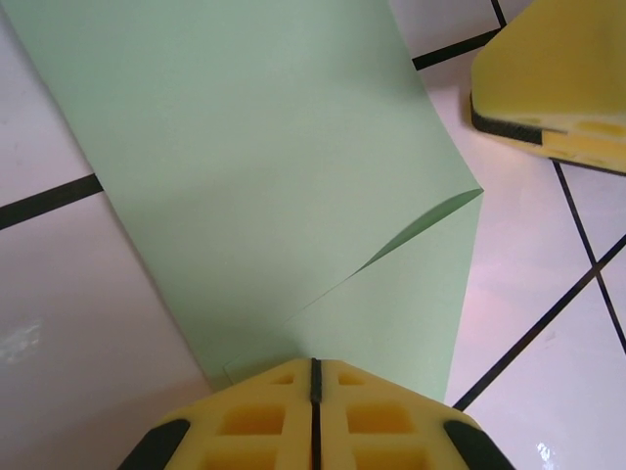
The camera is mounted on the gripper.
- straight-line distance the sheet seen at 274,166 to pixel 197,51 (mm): 32
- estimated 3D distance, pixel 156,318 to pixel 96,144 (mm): 39
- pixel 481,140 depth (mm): 132
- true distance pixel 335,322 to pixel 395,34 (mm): 89
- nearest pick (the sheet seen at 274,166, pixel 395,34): sheet seen at 274,166
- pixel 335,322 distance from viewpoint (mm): 102
